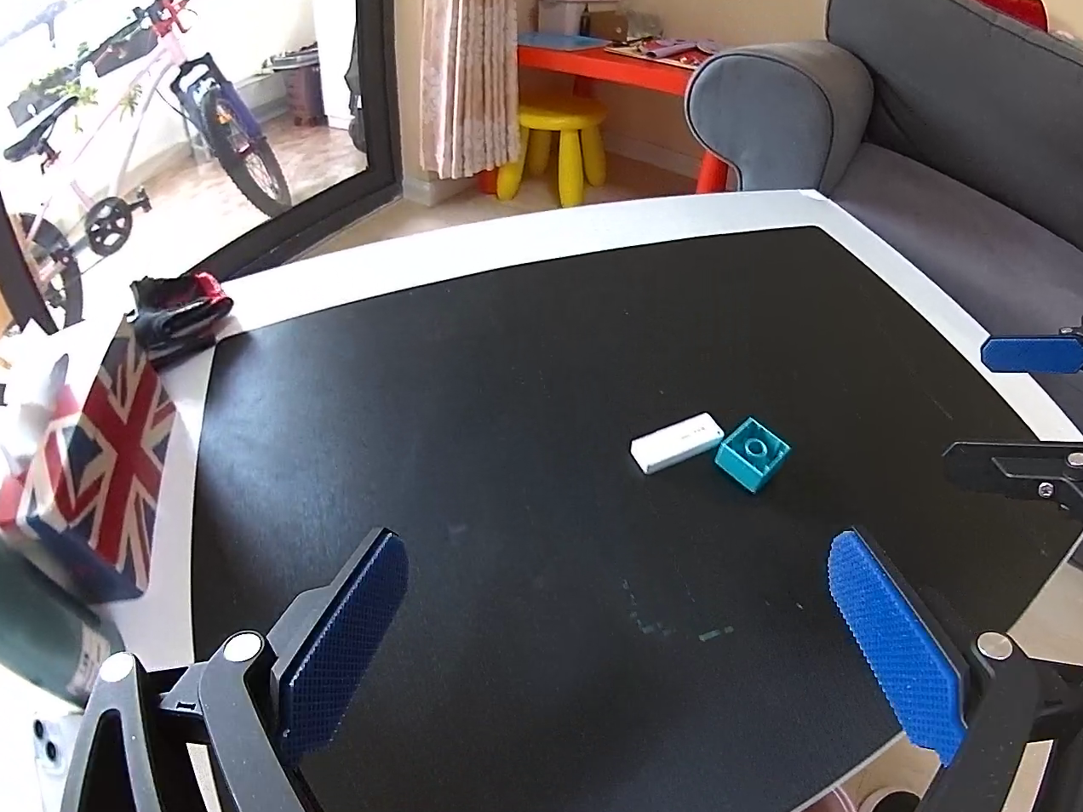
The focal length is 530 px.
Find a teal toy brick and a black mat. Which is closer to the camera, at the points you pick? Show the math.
Teal toy brick: at (751, 454), depth ≈ 29.8 cm
Black mat: at (486, 411), depth ≈ 33.0 cm
Compare the depths: 29.8 < 33.0
Closer to the camera: teal toy brick
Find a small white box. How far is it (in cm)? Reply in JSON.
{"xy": [677, 443], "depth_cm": 31.4}
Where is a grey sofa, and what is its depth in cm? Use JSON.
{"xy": [995, 113], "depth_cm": 77.6}
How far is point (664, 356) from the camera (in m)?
0.382
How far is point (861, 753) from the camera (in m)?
0.196
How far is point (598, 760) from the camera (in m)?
0.194
